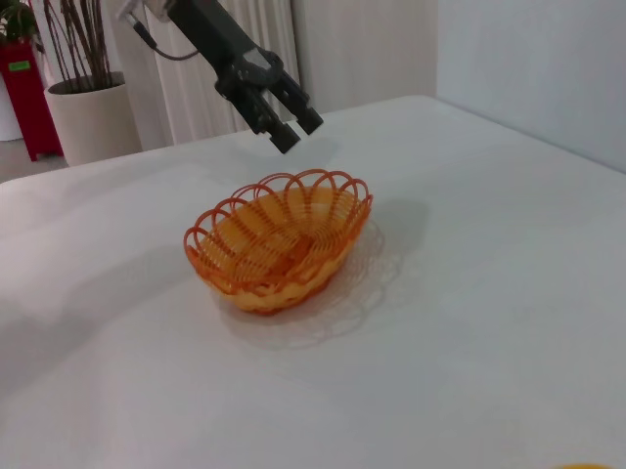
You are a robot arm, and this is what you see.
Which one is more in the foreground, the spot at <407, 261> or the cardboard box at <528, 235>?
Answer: Not in frame.
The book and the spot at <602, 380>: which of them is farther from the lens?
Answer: Book not found.
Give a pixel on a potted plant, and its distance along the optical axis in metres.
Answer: <78, 88>, 2.163 m
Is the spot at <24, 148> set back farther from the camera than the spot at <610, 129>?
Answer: Yes.
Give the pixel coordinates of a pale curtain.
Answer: <198, 96>
